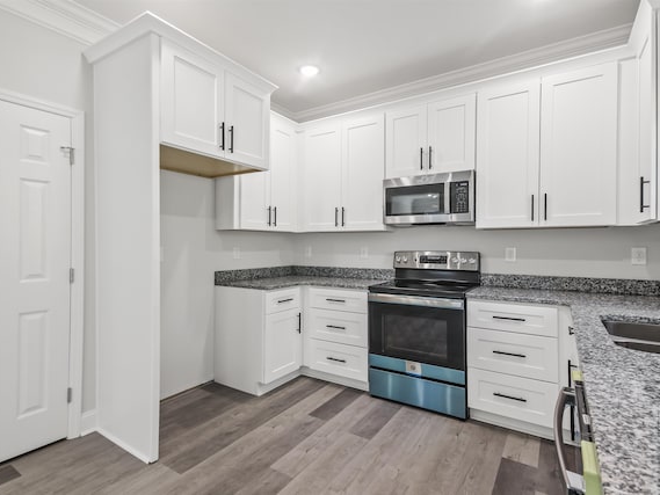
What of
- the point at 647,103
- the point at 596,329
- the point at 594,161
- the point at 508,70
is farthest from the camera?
the point at 508,70

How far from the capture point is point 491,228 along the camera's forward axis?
289 centimetres

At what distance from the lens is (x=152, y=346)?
2.10 m

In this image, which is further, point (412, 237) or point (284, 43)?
point (412, 237)

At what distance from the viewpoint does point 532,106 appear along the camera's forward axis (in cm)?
265

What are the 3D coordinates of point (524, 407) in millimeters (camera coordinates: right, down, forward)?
(1285, 1057, 2464)

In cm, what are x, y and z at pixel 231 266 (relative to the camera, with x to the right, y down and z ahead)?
(-95, 18, 355)

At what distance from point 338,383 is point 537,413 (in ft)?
5.20

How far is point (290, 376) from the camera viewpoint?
3.43 metres

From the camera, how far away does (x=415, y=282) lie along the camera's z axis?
3.38 meters

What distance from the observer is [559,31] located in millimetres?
2596

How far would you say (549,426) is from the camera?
2365mm

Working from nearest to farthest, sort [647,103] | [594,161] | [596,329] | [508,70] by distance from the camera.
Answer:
[596,329], [647,103], [594,161], [508,70]

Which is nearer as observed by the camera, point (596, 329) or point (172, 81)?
point (596, 329)

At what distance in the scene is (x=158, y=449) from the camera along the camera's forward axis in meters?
2.21

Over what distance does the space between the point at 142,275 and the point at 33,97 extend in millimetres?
1236

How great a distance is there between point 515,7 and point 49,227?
3.18 meters

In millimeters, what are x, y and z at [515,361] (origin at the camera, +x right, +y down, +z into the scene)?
(1244, 763, 2502)

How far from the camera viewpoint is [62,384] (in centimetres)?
232

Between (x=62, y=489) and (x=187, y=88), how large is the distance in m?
2.32

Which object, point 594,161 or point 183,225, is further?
point 183,225

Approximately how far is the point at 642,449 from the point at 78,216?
2.82m

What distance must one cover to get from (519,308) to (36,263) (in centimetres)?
305
